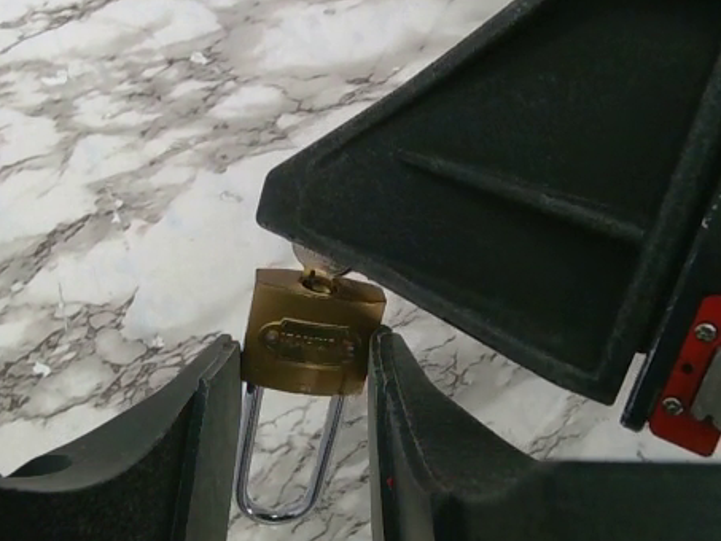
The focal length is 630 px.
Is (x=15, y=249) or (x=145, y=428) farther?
(x=15, y=249)

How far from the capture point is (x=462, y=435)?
0.286ft

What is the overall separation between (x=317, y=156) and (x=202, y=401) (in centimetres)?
5.4

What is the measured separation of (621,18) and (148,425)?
0.092 metres

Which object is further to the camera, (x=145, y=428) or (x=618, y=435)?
(x=618, y=435)

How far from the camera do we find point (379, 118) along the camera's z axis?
0.383ft

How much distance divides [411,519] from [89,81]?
14.13 inches

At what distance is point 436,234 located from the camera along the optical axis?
0.114 metres

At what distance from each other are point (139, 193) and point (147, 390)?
4.34 inches

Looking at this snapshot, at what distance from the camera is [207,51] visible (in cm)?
38.1

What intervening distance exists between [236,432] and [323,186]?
57 mm

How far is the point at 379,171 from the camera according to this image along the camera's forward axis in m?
0.119

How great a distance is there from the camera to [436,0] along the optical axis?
1.354ft

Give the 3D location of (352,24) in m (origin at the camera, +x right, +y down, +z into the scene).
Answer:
(-0.005, -0.157, 0.398)

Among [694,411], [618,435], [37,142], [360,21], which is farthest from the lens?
[360,21]

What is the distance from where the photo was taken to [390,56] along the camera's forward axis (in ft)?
1.276

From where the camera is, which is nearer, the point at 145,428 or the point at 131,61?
the point at 145,428

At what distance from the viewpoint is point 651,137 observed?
0.092m

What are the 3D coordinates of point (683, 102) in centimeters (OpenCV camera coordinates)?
(4.6, -2.4, 9.0)

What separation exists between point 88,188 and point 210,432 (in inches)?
10.59

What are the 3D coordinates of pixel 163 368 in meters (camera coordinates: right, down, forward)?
(-0.094, 0.047, 0.294)

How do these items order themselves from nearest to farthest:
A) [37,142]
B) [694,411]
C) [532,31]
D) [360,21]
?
[694,411] → [532,31] → [37,142] → [360,21]

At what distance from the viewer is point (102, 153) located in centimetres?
34.4
